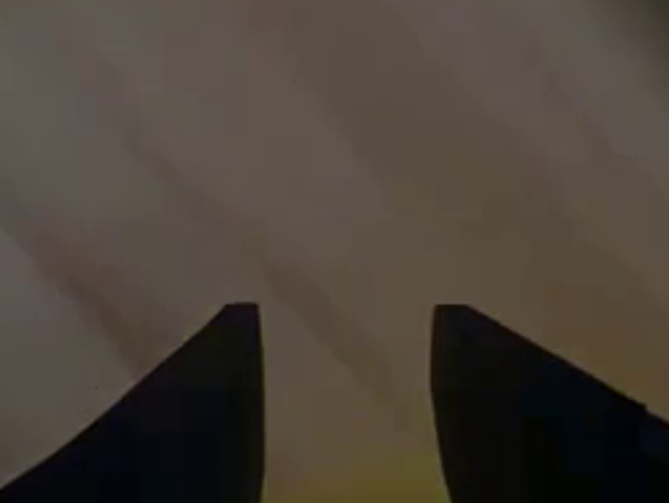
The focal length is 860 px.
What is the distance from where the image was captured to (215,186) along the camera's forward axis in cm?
15.5

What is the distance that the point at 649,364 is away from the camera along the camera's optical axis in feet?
0.573

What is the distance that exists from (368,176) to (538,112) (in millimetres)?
36

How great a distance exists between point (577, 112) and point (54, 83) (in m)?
0.100

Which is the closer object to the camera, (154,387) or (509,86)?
(154,387)

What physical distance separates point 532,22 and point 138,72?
0.077 metres

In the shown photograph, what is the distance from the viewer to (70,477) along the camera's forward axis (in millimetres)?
63

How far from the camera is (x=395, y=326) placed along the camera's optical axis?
0.163 m

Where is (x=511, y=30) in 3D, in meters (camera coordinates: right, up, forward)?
(0.034, 0.043, 0.167)

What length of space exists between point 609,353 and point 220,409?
0.116m

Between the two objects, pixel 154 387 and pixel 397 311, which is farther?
pixel 397 311

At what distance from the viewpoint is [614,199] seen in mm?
172

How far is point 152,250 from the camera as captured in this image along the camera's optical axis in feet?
0.502

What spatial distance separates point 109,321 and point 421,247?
59 mm

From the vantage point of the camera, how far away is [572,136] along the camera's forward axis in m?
0.170

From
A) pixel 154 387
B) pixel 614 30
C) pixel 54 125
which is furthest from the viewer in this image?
pixel 614 30

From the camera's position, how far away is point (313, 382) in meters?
0.160

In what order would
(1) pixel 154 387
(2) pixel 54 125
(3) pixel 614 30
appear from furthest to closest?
(3) pixel 614 30 → (2) pixel 54 125 → (1) pixel 154 387

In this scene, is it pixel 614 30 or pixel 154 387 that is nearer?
pixel 154 387

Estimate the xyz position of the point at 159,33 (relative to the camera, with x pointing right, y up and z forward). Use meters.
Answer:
(-0.032, 0.040, 0.152)

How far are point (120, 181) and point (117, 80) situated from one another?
0.018 meters

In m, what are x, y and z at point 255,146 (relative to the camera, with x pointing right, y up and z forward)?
(-0.015, 0.019, 0.157)

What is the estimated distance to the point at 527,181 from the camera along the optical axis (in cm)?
16.8
